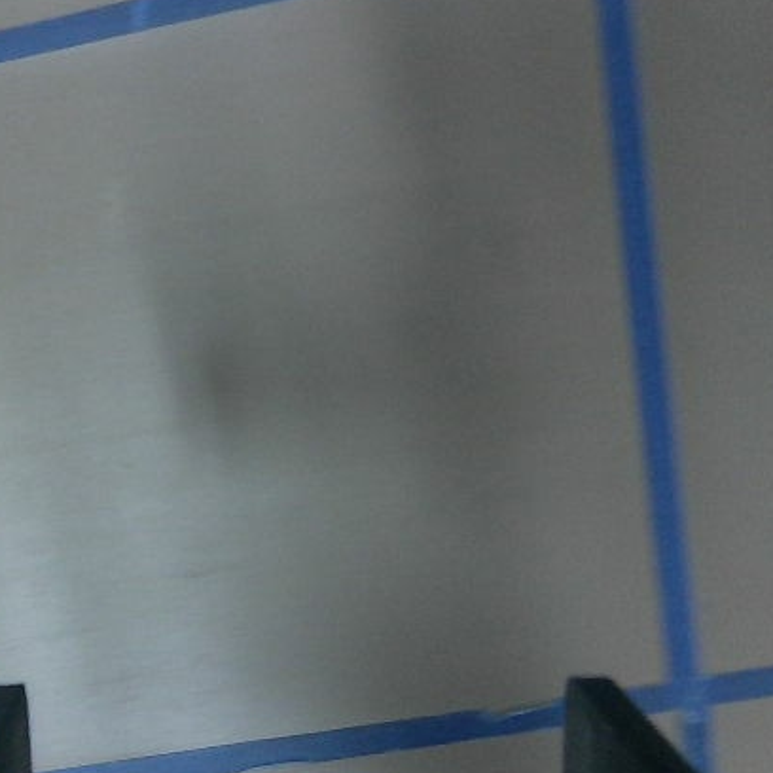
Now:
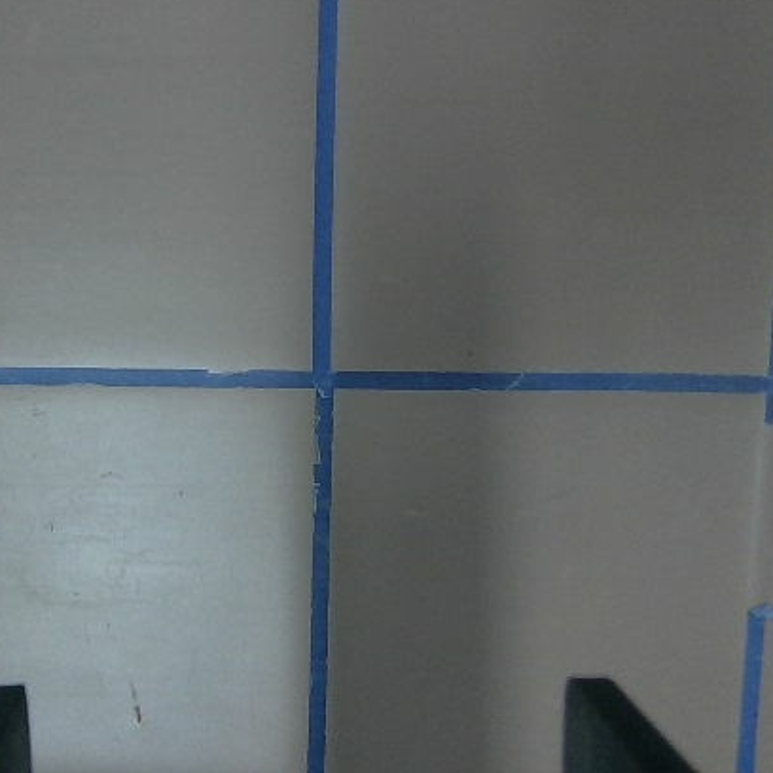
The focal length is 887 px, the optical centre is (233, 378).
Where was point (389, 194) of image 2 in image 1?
[611, 459]
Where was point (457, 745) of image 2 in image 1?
out of view
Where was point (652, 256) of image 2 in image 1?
out of view
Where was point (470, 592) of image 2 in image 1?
out of view
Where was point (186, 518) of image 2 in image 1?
out of view
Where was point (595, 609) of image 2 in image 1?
out of view
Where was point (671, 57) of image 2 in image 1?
out of view
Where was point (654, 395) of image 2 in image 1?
out of view
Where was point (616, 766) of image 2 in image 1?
on the gripper
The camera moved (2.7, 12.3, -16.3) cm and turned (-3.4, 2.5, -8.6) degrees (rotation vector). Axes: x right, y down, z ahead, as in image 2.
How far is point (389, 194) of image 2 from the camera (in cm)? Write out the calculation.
Same point in image 1: (611, 459)
Lens distortion: small
With the camera's turn undone = (611, 459) rotated by (3.4, -2.5, 8.6) degrees = (552, 457)
Parallax in y = 457 - 194 = 263 px
Pixels from centre = 457 - 378 = 79 px
Depth = (focal length × move down - pixels from centre × move ahead) / parallax = (887 × 12.3 - 79 × (-16.3)) / 263 = (10910.1 - (-1287.7)) / 263 = 12197.8 / 263 = 46.4 cm
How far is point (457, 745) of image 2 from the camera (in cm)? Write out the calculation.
Same point in image 1: out of view, so can't triangulate
Depth ≈ 50.4 cm
